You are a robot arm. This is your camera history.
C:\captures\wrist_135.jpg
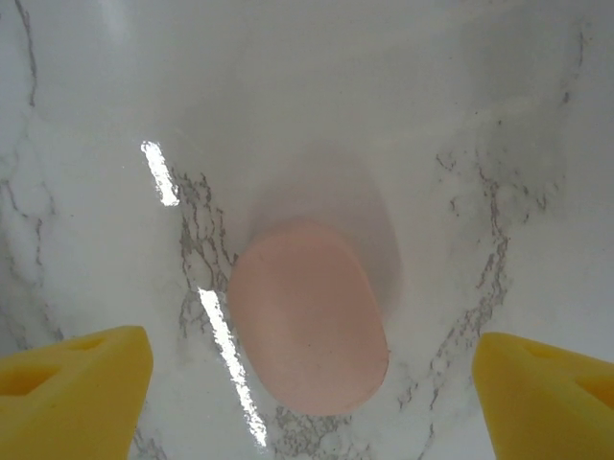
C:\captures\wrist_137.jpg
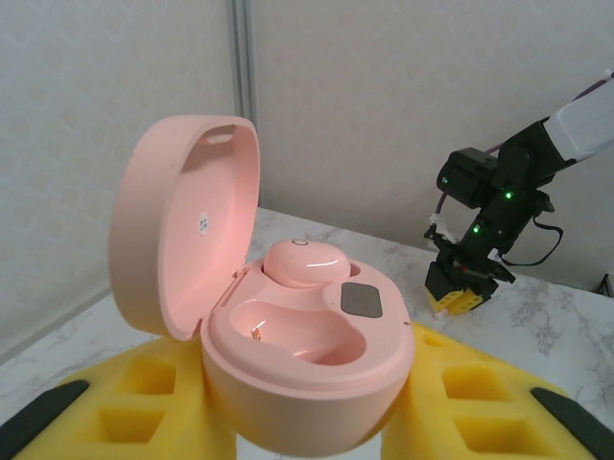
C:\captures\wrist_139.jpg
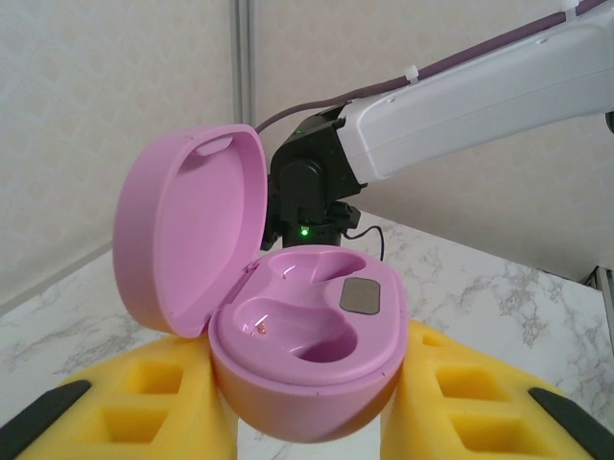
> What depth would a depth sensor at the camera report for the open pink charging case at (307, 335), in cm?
Approx. 8.4 cm
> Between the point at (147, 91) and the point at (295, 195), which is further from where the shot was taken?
The point at (147, 91)
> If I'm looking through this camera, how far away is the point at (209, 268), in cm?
Approx. 10.3 cm
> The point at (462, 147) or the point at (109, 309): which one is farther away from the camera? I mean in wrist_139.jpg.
The point at (109, 309)
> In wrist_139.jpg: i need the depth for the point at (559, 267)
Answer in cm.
Approx. 66.9 cm
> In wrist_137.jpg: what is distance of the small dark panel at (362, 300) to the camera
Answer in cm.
Approx. 7.8 cm
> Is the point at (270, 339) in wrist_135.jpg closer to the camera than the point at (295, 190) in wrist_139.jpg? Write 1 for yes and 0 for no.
1
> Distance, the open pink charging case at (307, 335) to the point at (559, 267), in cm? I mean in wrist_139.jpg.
Approx. 74.5 cm
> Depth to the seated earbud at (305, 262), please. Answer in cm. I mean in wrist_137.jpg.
Approx. 8.6 cm
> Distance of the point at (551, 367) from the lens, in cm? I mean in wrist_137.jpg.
Approx. 46.4 cm
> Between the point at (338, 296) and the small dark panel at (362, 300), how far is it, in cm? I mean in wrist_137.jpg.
Approx. 0.5 cm
